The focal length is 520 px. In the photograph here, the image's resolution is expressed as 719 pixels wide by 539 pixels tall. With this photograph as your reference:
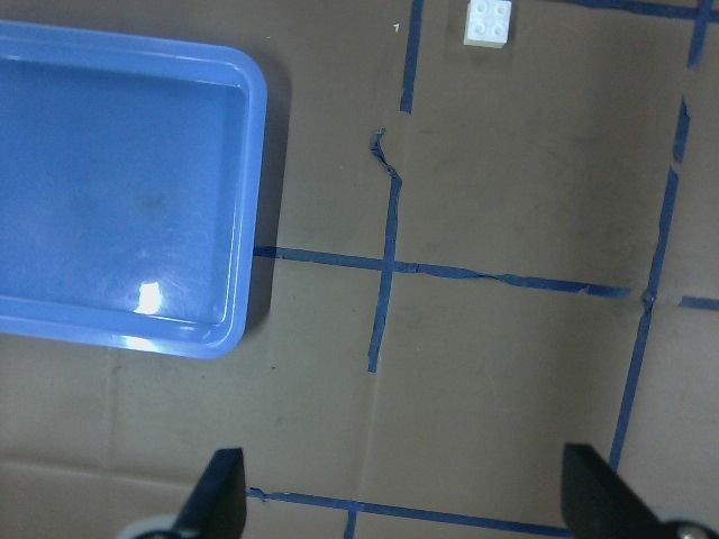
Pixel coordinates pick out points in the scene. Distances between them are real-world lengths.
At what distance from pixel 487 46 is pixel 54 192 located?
15.78 inches

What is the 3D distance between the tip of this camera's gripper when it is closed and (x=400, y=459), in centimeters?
35.7

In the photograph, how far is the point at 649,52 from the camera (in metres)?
0.43

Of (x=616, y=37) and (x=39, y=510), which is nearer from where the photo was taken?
(x=616, y=37)

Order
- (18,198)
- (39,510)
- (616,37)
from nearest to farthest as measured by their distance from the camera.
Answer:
(616,37), (18,198), (39,510)

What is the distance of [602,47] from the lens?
0.43 metres

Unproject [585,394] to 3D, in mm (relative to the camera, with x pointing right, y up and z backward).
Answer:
(202, -119, -478)

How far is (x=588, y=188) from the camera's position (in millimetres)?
450

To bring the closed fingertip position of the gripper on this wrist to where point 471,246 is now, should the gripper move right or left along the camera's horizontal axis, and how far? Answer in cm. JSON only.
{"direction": "right", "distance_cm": 8.2}

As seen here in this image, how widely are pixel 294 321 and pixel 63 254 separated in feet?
0.72

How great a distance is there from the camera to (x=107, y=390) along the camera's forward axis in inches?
19.51

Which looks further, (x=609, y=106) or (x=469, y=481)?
(x=469, y=481)

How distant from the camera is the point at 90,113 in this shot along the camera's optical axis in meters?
0.45

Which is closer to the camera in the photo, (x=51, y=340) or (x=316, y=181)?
(x=316, y=181)

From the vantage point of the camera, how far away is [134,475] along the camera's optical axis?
508 millimetres

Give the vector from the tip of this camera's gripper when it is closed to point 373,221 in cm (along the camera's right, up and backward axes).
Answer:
(-0.5, 9.9, -30.1)

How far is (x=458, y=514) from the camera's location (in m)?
0.50

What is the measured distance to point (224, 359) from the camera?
485mm

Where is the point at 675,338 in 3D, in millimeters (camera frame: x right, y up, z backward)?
(279, -66, -468)

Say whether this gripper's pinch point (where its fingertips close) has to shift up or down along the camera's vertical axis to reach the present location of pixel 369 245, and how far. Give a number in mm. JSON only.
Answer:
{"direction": "up", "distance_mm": 78}

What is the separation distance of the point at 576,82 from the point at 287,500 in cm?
46.5

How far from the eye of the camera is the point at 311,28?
43.7 cm

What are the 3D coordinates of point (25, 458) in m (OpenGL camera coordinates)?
(-0.337, -0.191, -0.509)

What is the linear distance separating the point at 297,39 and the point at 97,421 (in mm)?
402

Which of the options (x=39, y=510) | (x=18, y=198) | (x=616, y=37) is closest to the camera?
(x=616, y=37)

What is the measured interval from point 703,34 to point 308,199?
35.9 cm

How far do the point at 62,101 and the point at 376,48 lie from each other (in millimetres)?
279
